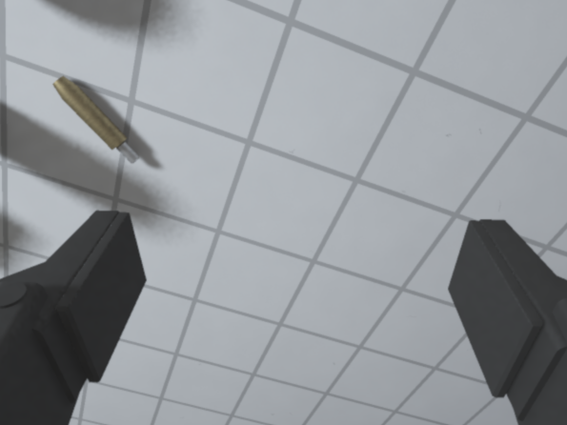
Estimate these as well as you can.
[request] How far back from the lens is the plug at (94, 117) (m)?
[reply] 0.184 m
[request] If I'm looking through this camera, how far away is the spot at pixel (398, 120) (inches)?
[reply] 7.4 in
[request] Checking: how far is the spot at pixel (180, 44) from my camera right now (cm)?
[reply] 17.3 cm
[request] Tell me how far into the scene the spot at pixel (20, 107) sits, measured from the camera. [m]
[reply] 0.192 m
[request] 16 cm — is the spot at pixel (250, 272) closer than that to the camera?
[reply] No
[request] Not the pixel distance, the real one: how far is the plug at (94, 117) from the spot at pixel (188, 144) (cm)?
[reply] 4.3 cm
